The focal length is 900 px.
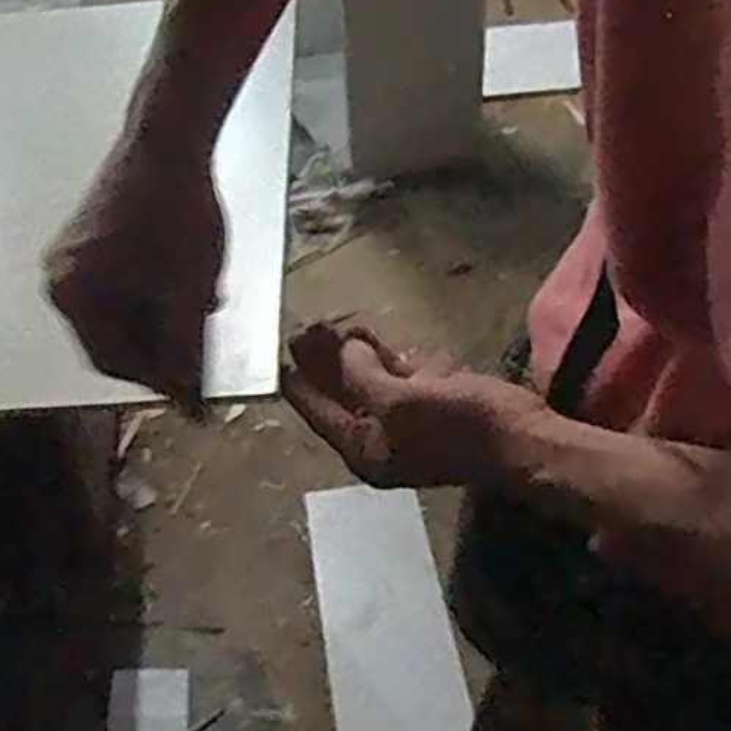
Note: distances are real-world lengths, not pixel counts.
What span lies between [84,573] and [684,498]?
3.919ft

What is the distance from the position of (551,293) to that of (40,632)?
1.05m

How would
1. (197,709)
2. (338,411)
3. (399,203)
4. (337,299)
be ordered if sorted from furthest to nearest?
(399,203) > (337,299) > (197,709) > (338,411)

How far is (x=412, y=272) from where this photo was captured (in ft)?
6.58

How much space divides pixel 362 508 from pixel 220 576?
0.24m

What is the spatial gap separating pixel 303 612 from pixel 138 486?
1.207 feet

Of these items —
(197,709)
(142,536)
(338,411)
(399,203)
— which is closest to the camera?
(338,411)

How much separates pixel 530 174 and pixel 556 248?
304 millimetres

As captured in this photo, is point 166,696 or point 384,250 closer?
point 166,696

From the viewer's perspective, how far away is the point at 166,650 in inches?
52.09

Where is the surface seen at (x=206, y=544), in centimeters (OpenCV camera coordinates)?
(-26.0, 28.9, 147.5)

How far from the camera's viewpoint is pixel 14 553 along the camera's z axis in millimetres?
1377

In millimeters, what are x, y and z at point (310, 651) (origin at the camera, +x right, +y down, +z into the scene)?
(-80, 409, 1319)

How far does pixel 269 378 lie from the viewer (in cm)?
47.2

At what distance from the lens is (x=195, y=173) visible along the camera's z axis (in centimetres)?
41.1

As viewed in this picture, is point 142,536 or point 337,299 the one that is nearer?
point 142,536

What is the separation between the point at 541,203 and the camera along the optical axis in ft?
7.00

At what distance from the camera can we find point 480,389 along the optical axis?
47.4cm

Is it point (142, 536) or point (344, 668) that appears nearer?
point (344, 668)

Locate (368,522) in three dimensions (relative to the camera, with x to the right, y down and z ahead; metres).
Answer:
(0.003, 0.244, 1.438)

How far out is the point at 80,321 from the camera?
1.326 ft

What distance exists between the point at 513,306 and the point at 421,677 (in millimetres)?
891

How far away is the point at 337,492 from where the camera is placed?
1.48m
